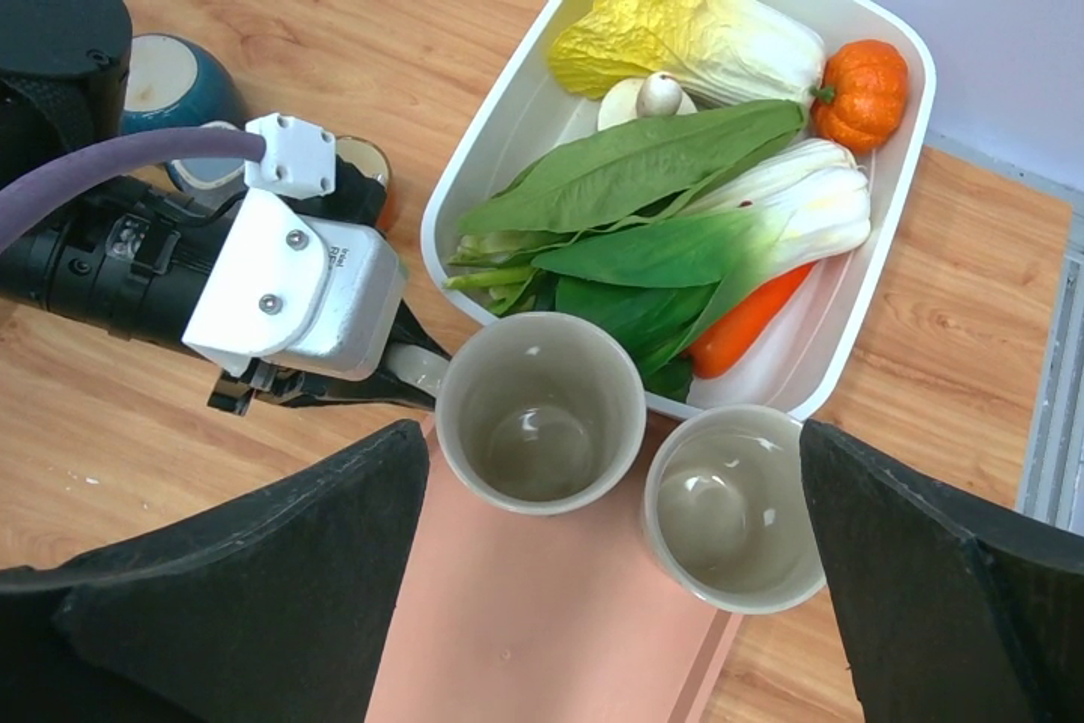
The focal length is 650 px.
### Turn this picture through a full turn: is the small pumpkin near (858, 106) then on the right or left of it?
right

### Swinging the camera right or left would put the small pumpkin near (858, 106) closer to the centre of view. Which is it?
right

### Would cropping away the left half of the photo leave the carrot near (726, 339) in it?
yes

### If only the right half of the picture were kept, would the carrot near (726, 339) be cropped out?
no

